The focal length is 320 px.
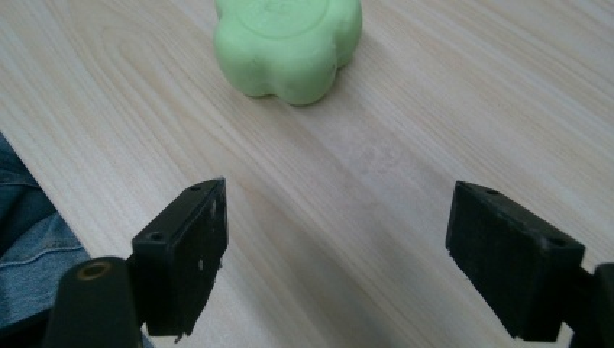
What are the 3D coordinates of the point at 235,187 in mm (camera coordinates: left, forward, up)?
(32, 142, -6)

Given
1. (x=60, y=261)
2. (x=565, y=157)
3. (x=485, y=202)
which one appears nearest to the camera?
(x=485, y=202)

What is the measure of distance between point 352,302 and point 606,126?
0.144 meters

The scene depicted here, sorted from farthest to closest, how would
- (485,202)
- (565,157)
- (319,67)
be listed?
(565,157) > (319,67) > (485,202)

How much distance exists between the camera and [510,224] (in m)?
0.071

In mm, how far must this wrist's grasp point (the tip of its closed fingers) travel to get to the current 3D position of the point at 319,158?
35

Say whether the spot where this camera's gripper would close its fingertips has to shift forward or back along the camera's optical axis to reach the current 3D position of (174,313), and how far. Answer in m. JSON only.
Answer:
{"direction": "back", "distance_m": 0.048}

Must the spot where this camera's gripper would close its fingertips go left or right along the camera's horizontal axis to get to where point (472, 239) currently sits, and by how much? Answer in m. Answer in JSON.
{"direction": "right", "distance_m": 0.036}

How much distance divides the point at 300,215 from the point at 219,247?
5.5 cm

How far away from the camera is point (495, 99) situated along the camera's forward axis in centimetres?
15.2

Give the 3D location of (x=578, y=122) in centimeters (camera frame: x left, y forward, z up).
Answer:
(-12.9, 14.8, 2.4)

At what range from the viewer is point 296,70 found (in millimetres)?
122

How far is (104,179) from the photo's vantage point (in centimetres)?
14.4

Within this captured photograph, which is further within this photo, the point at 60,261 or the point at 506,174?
the point at 60,261

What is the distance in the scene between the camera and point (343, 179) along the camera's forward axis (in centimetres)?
14.2

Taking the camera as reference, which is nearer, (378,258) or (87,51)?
(378,258)

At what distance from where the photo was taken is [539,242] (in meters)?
0.063

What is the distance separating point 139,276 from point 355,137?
109mm

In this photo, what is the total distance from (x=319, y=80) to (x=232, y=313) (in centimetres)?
10.1

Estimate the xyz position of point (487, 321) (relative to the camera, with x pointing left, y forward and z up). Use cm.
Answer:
(-7.2, 12.5, -5.9)

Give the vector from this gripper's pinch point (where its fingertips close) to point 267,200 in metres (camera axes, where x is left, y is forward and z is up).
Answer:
(0.026, 0.027, -0.005)

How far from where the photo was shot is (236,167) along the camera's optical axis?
144 mm

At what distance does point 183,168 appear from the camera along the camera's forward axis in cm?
14.5

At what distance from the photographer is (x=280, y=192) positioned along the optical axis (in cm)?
14.1

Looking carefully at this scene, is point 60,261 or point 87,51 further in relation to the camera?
point 60,261

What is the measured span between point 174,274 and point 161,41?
0.476ft
